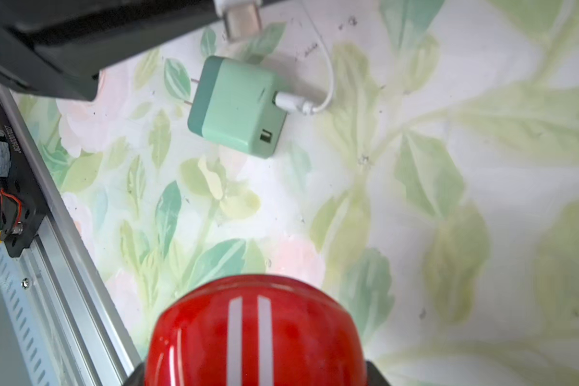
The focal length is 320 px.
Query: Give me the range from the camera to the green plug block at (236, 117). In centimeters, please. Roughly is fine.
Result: 17 centimeters
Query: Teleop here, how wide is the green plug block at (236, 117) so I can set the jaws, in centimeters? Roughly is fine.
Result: 5 centimeters
